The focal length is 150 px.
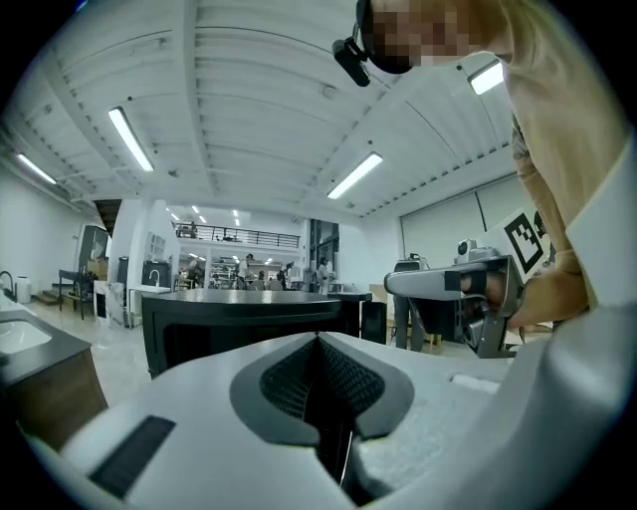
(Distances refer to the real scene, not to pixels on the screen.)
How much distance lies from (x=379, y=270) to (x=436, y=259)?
4.458 feet

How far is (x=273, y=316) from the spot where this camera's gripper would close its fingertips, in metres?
0.14

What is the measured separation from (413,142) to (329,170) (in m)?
1.30

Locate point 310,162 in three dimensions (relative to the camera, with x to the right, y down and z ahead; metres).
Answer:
(-0.129, -1.433, 2.095)

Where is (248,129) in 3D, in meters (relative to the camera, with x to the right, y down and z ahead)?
(-0.859, -1.546, 1.424)

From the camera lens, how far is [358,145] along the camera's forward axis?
172.2cm

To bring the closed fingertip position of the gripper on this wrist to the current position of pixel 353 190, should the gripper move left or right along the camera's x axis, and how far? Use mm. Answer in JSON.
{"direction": "right", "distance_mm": 700}

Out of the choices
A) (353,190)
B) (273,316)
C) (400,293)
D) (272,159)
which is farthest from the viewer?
(353,190)

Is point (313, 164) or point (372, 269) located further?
point (372, 269)

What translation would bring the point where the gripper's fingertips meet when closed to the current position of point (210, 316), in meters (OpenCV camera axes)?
(-0.162, 0.033, 0.070)

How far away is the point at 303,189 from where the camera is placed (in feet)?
9.26

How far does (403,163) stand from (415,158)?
7.93 inches

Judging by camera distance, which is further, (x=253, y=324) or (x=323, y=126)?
(x=323, y=126)

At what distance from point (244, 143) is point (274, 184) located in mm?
1027

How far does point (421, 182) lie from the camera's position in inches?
92.60

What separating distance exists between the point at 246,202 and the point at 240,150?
4.451 feet

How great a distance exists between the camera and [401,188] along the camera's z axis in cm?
263.4

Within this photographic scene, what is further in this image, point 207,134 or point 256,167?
point 256,167

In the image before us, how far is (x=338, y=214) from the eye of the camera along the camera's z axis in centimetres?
380.7

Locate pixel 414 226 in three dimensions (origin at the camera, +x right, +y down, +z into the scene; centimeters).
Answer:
(209.5, -63.9, 292.4)

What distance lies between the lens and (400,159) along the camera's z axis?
188.9 centimetres

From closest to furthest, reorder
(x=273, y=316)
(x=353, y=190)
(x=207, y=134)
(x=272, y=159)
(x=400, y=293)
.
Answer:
(x=400, y=293), (x=273, y=316), (x=207, y=134), (x=272, y=159), (x=353, y=190)

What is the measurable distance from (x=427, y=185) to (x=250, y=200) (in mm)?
3654

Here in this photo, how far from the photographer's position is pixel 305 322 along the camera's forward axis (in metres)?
0.25

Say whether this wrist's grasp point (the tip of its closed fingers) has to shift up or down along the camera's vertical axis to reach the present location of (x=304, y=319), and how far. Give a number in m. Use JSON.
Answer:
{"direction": "down", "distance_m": 0.056}

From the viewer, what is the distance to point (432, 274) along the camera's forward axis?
14.6 cm

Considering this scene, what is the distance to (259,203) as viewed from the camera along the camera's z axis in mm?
3091
